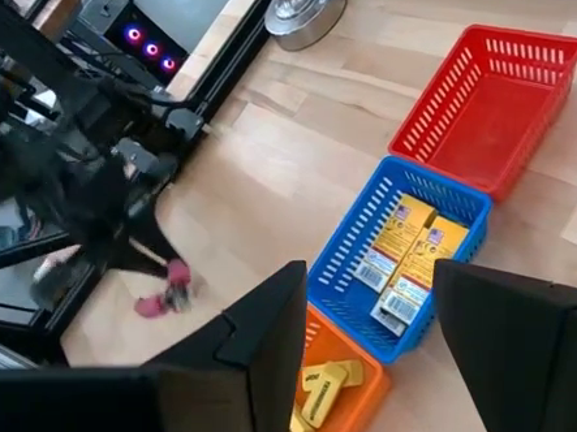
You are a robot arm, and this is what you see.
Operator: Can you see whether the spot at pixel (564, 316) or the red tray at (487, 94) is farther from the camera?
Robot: the red tray at (487, 94)
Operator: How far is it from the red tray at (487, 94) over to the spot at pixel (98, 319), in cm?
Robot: approx. 61 centimetres
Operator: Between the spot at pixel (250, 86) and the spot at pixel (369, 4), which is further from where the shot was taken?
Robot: the spot at pixel (250, 86)
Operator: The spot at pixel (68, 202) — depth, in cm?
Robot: approx. 40 centimetres
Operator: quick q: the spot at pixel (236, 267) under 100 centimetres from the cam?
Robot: yes
